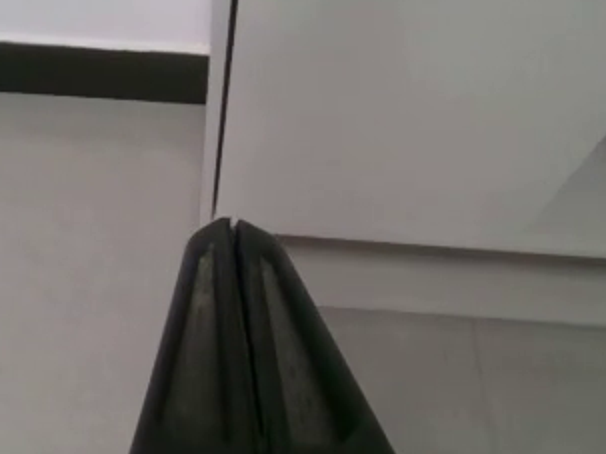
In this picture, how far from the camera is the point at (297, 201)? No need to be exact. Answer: That's 54 centimeters.
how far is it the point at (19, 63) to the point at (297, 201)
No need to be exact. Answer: Just about 43 centimeters.
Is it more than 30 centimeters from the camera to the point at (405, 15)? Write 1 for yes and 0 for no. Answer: 1
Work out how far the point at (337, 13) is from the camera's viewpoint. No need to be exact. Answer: The point at (337, 13) sits about 39 centimeters away.
